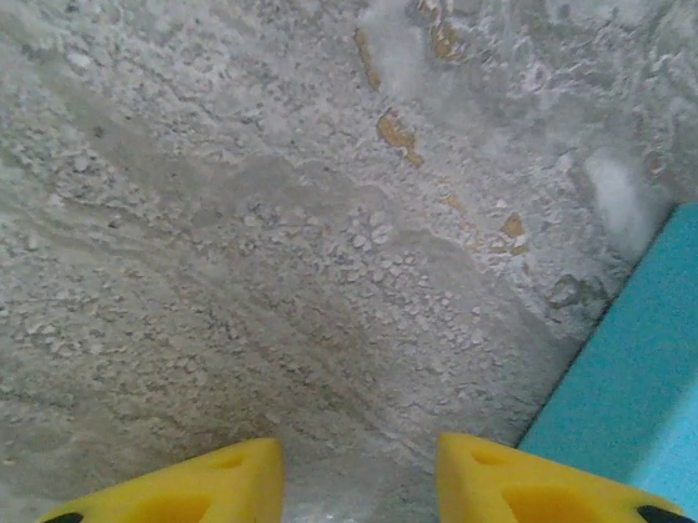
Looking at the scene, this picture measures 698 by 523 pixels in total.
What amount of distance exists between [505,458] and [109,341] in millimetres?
65

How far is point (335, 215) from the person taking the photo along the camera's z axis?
0.291 ft

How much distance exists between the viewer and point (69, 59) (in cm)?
6.9

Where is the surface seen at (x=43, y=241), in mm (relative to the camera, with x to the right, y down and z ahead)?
(-45, -3, 71)

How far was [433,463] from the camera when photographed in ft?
0.36

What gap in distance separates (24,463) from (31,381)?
1.4cm

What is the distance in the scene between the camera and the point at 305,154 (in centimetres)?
8.5

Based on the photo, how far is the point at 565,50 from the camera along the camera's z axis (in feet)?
0.34

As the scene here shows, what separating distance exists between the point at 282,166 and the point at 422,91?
0.03 m

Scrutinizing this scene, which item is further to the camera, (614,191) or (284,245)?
(614,191)

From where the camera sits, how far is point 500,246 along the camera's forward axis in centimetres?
10.5

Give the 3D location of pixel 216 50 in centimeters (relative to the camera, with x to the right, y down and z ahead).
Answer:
(-2.0, -3.3, 7.6)

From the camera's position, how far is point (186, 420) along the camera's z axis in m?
0.08

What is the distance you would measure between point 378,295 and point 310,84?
4.0 centimetres

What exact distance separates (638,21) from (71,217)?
12.1cm

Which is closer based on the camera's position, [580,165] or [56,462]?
[56,462]

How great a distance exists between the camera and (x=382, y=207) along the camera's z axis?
0.303ft

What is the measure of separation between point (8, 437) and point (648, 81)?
14.6 centimetres

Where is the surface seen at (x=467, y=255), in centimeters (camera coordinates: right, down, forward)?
(2.5, -0.1, 10.2)

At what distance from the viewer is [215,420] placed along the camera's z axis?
8.6cm
